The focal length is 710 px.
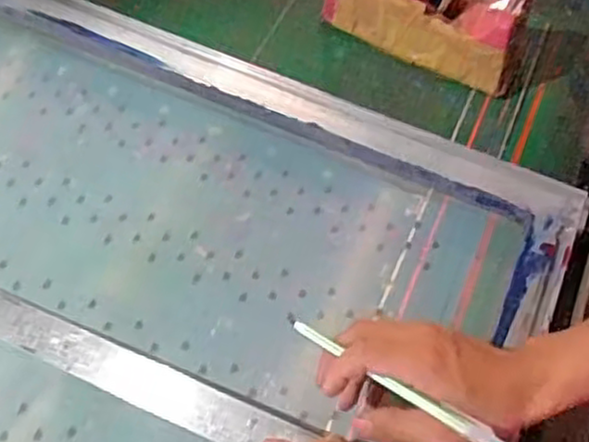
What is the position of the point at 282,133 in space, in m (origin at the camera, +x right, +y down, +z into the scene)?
(-0.009, -0.082, 0.664)

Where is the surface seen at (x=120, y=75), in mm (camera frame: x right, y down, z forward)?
(-165, -142, 704)

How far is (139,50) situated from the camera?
69.6cm

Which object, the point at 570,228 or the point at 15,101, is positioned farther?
the point at 15,101

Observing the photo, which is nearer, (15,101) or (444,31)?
(444,31)

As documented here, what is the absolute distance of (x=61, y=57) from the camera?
714mm

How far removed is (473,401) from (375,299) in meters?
0.15

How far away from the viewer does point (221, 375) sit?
0.58 meters

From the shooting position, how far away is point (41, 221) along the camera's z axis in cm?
64.6

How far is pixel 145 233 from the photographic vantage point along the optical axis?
64.1 cm

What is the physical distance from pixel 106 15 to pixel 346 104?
25.6 centimetres

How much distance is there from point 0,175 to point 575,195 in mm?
502

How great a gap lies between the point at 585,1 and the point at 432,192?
0.30 m

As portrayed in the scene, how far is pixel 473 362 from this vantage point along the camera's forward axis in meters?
0.47

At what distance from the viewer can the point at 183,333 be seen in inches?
23.47

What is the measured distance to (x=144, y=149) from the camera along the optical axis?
0.68 metres

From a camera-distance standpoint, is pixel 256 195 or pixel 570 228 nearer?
pixel 570 228

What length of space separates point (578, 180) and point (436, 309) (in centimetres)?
19.0

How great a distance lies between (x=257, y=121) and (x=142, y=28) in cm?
15.1

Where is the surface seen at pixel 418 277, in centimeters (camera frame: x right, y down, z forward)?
(10.5, 4.6, 60.4)

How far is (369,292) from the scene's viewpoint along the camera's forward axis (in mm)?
601
